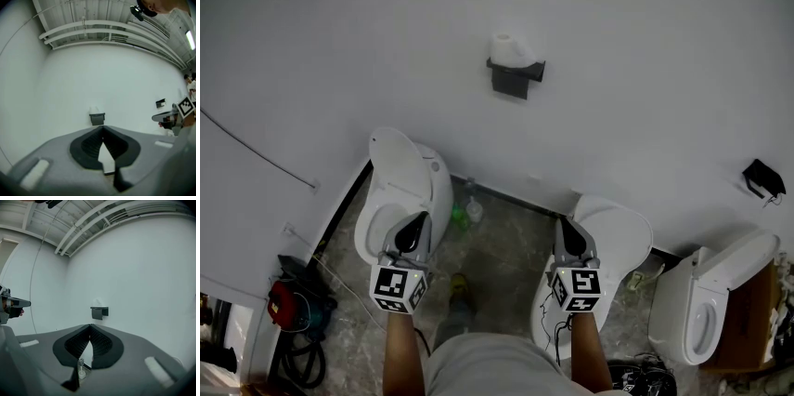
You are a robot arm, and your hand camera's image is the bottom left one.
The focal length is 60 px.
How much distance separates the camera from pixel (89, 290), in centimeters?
96.2 centimeters
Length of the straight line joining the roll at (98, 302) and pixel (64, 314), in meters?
1.148 meters
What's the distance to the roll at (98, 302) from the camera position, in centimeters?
84.3 centimeters
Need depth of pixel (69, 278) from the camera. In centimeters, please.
144.6 centimeters
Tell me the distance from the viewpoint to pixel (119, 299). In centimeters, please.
68.7 centimeters
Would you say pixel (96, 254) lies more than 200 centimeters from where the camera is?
no
